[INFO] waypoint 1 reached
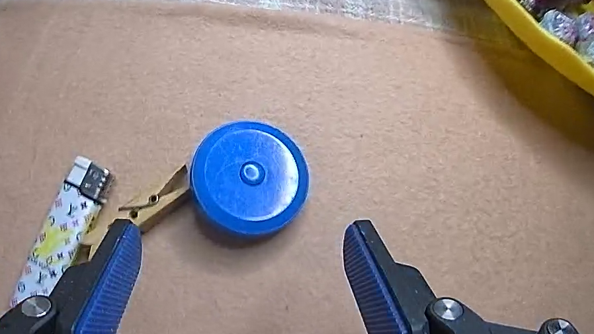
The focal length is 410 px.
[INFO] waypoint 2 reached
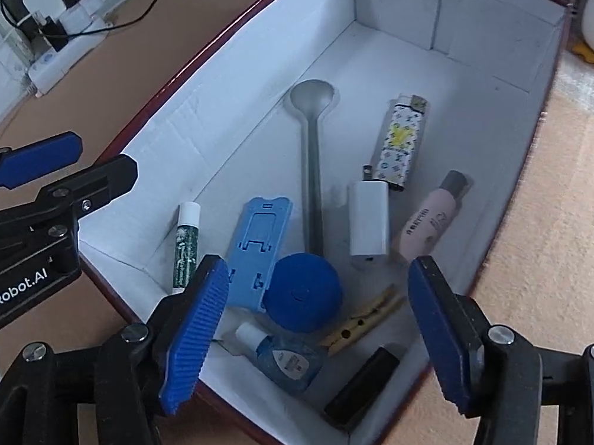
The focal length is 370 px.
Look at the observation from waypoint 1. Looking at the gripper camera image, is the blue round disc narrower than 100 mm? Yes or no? yes
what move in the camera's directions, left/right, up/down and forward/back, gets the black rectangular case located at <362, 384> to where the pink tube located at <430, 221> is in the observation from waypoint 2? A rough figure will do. right: 45 mm; up: 93 mm; forward: 34 mm
